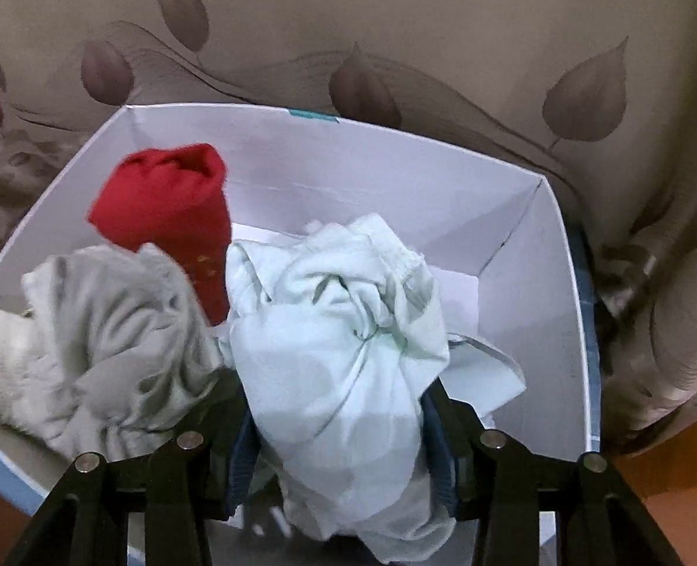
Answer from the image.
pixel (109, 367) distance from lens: 92 mm
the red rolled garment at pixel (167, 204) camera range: 143 mm
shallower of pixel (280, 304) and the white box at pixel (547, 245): Pixel (280, 304)
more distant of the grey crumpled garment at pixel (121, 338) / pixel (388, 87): Pixel (388, 87)
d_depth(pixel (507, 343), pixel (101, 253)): 108 mm
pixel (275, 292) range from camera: 94 mm
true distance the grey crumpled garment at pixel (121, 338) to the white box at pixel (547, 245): 210 mm
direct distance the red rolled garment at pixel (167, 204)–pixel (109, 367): 80 mm
